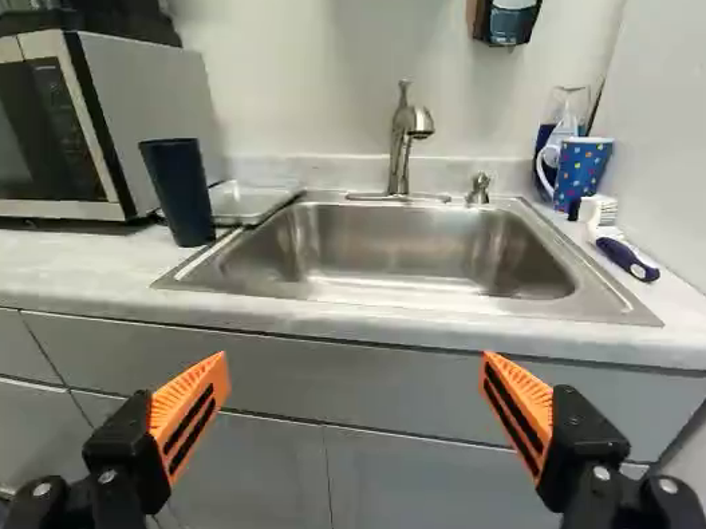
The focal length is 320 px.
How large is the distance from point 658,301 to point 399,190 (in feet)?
1.73

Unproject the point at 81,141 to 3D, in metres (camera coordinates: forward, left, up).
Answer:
(0.527, 0.446, 0.201)

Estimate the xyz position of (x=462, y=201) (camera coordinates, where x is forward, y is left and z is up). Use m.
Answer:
(0.785, -0.266, 0.150)

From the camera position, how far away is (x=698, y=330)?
0.33m

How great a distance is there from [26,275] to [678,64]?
101.9cm

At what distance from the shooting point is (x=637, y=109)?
0.57 meters

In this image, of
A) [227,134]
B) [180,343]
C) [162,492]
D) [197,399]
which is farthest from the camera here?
[227,134]

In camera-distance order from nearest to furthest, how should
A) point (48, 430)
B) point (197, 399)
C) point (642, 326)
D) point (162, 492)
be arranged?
point (162, 492)
point (197, 399)
point (642, 326)
point (48, 430)

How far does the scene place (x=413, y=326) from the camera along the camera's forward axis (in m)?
0.36

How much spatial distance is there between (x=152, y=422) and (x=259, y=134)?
908 mm

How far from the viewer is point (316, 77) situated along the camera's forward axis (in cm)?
82.6

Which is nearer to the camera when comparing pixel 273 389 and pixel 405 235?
pixel 273 389

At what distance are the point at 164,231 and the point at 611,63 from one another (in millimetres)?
963

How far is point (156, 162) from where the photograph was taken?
0.49m

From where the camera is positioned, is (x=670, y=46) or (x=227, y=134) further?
(x=227, y=134)

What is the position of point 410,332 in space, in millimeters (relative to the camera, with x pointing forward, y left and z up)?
(359, -66, -79)

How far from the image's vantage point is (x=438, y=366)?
0.37 metres

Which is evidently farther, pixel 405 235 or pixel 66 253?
pixel 405 235

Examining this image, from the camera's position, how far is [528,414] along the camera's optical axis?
12.4 centimetres

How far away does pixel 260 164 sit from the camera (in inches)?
35.83

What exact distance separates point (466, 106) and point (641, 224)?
0.47 metres

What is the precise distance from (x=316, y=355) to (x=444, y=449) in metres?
0.23

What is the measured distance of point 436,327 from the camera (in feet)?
1.16
